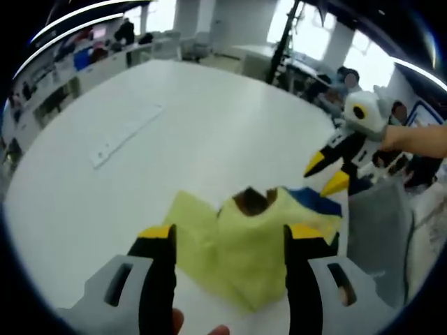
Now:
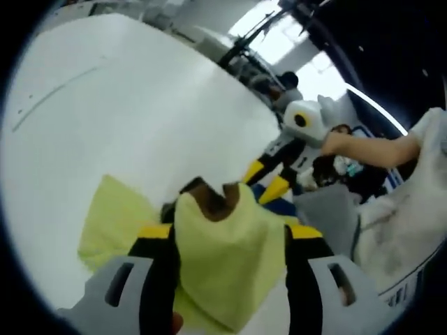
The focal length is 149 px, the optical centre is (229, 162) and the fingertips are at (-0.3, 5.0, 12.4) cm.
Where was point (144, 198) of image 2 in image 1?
[209, 205]
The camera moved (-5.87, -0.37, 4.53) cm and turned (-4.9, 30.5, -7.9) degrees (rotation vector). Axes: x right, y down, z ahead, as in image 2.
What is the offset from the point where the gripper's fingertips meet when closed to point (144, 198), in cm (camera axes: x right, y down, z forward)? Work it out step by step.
Match in image 1: (209, 205)
Lens distortion: too large to triangulate
Estimated depth ≈ 13.9 cm
Right of the camera ≈ -9.1 cm
Down from the camera ≈ 3.9 cm
Offset = (right, down, depth) - fingertips = (-9.1, 3.9, 13.9) - (-0.3, 5.0, 12.4) = (-8.8, -1.1, 1.5) cm
If I closed now, would that point be between the fingertips? no
